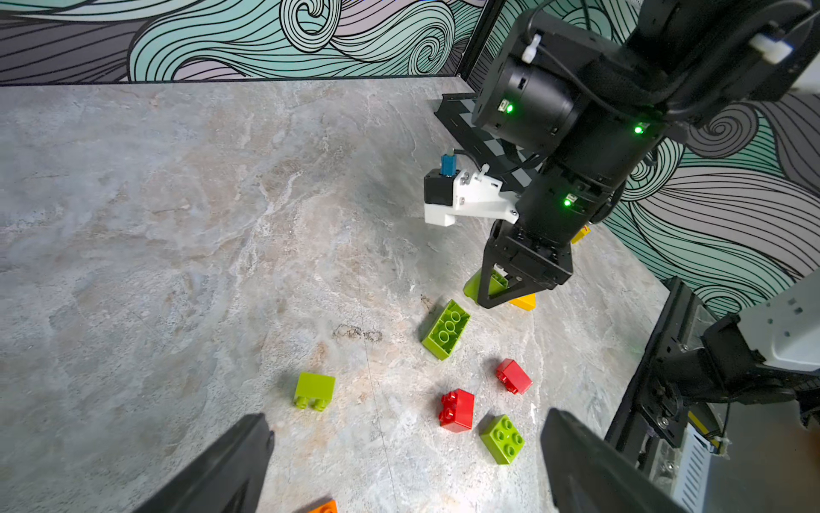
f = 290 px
How far should you strafe to line up with the small red studded plastic brick at (511, 375), in cm? Roughly is fine.
=> 12 to the right
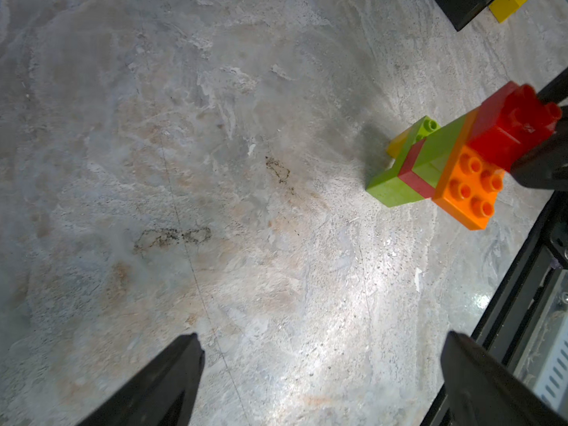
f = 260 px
How far should you strafe to line up with the orange brick at (470, 183), in cm? Roughly is fine.
=> 9 to the right
